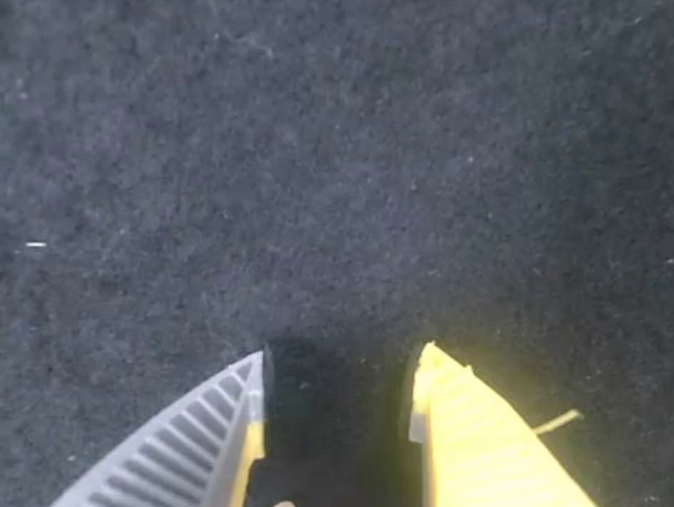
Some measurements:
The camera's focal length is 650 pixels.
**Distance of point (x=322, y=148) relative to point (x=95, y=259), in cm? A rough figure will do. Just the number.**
4

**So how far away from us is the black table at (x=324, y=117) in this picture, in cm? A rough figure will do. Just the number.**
11

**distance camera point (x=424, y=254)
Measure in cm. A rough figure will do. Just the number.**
12

